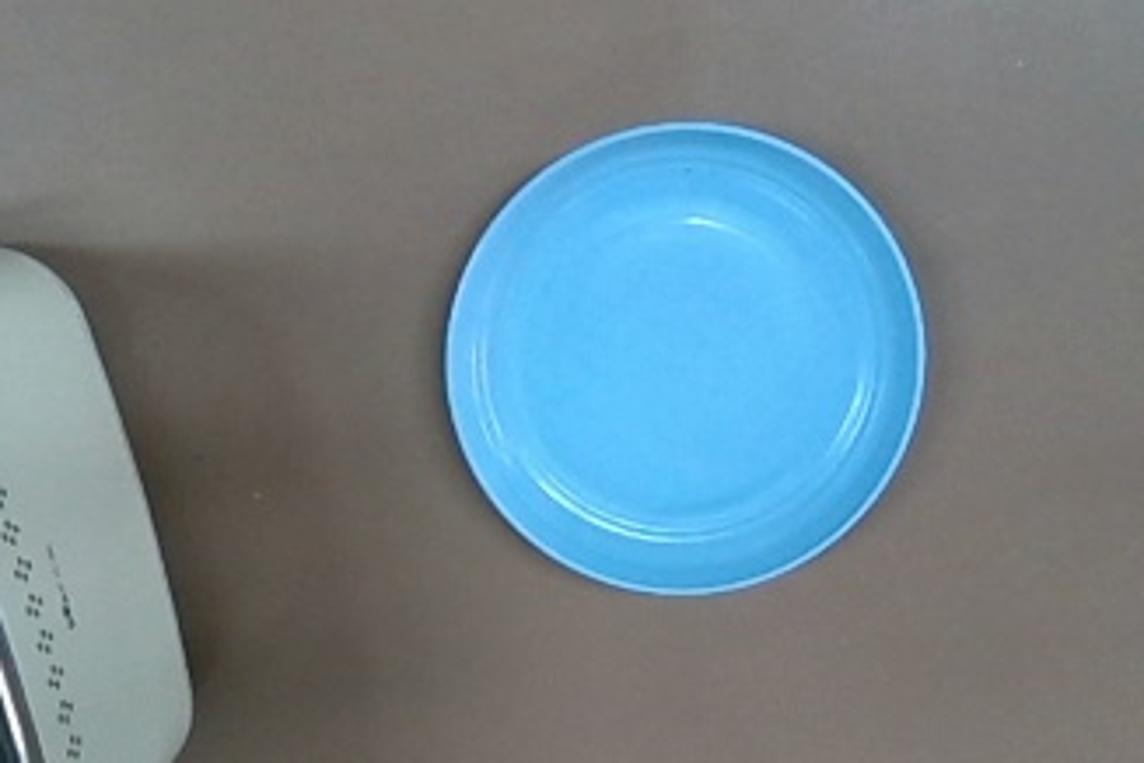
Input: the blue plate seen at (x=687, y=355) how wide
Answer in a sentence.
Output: The real-world width of the blue plate seen at (x=687, y=355) is close to 20.2 centimetres.
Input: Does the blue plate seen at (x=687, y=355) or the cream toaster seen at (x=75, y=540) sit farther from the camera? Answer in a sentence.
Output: Given the blue plate seen at (x=687, y=355) and the cream toaster seen at (x=75, y=540), the farther one from the lens is the blue plate.
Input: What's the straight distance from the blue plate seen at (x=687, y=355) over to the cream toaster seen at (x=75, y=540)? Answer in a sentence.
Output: The blue plate seen at (x=687, y=355) and the cream toaster seen at (x=75, y=540) are 25.8 centimetres apart.
